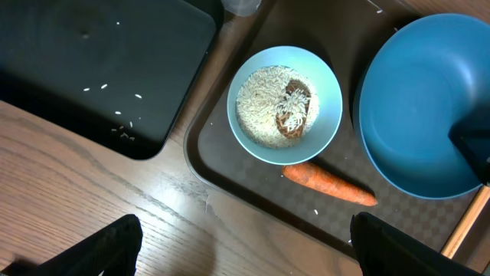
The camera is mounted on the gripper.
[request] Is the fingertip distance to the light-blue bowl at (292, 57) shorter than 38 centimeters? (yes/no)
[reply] Yes
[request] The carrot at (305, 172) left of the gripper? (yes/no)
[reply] No
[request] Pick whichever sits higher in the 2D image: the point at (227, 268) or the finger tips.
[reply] The finger tips
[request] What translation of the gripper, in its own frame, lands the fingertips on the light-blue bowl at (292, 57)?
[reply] Right 4.9 centimeters, up 3.3 centimeters, forward 20.7 centimeters
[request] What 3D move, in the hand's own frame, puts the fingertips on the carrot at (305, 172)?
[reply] Right 6.6 centimeters, down 8.6 centimeters, forward 16.4 centimeters
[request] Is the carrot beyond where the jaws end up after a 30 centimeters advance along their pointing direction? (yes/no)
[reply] No
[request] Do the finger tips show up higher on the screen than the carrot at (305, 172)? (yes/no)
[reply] No
